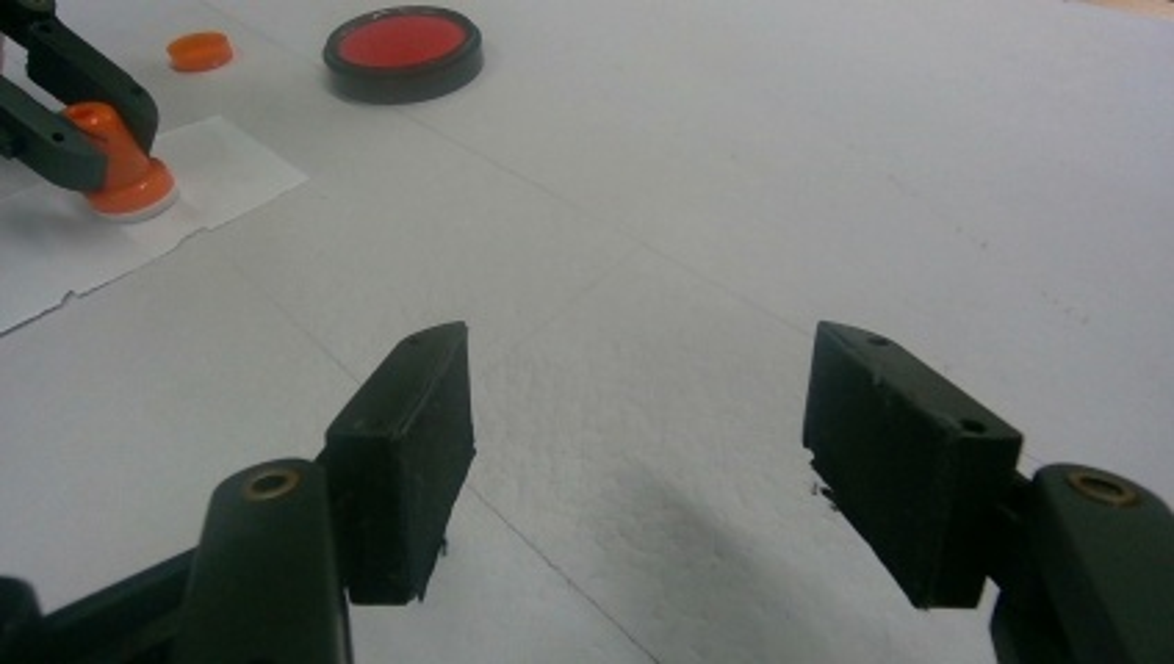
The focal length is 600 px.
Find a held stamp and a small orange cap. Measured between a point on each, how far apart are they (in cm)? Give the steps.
Held stamp: at (123, 159), depth ~ 19.0 cm
Small orange cap: at (200, 51), depth ~ 27.3 cm
Difference across the image ~ 7.9 cm
Depth difference = 27.3 - 19.0 = 8.3 cm
Straight-line distance = sqrt(difference across the image**2 + depth difference**2) = sqrt(7.9**2 + 8.3**2) = 11.5 cm
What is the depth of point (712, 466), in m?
0.140
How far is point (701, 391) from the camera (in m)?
0.154
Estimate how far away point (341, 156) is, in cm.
22.7
